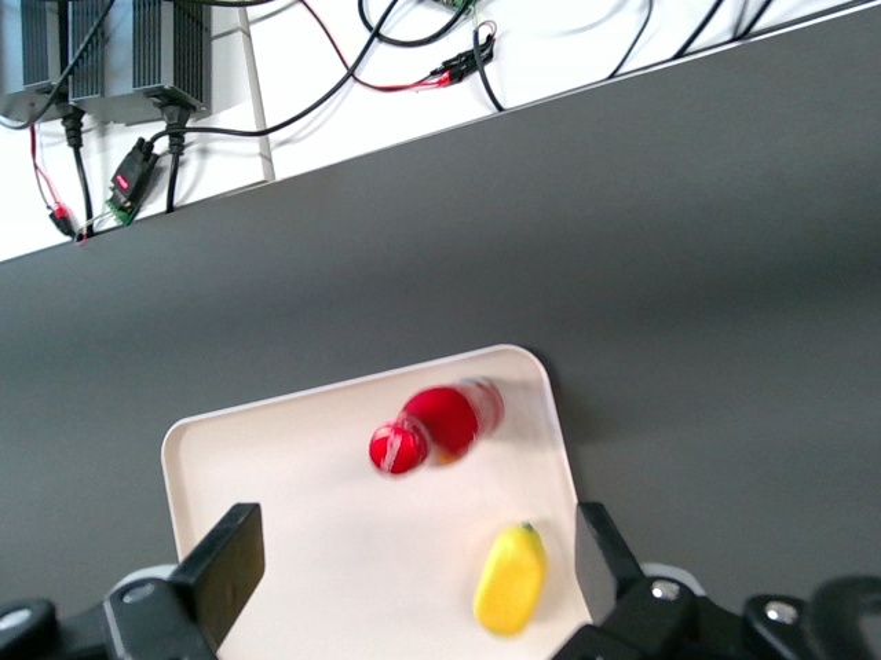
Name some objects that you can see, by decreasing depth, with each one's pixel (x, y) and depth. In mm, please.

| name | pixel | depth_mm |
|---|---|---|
| beige plastic tray | [362, 563] | 464 |
| yellow toy vegetable | [510, 589] | 391 |
| red plastic bottle | [448, 420] | 345 |

